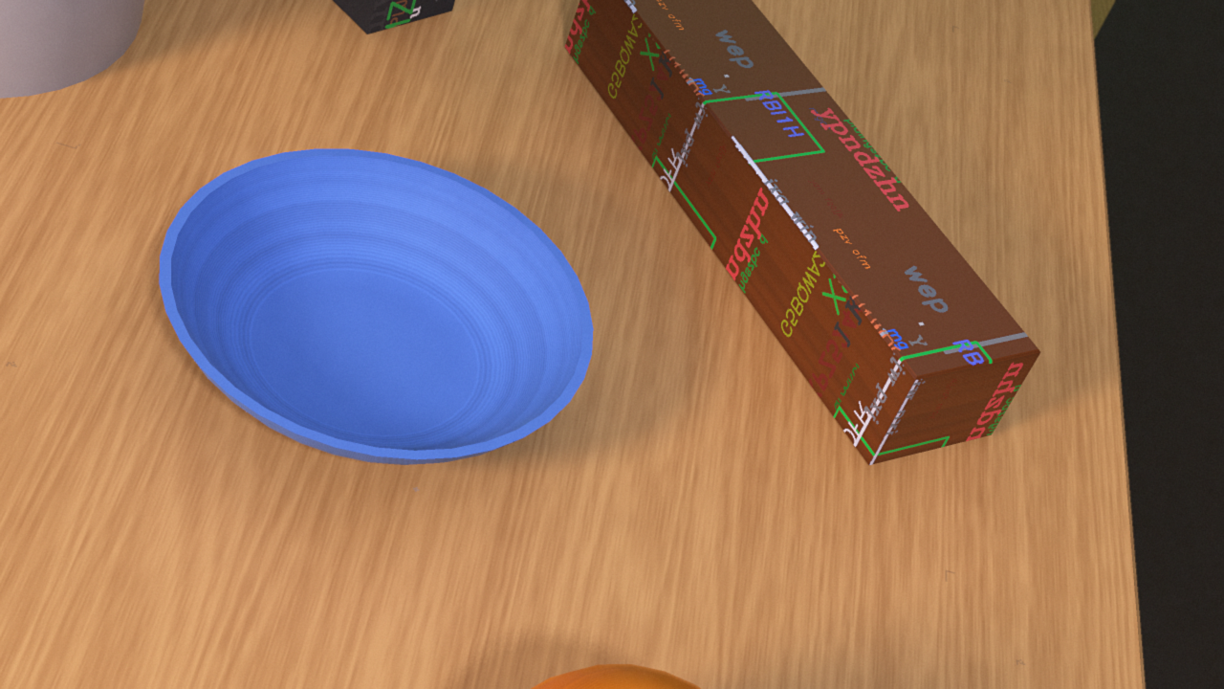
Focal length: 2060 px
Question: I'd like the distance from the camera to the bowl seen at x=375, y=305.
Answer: 23 inches

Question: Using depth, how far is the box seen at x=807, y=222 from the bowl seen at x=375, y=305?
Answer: 5 inches

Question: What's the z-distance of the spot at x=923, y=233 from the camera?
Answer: 25 inches

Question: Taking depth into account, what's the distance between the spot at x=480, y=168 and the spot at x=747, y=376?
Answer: 4 inches

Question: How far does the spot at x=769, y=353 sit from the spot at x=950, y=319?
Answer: 2 inches

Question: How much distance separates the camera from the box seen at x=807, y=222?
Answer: 24 inches

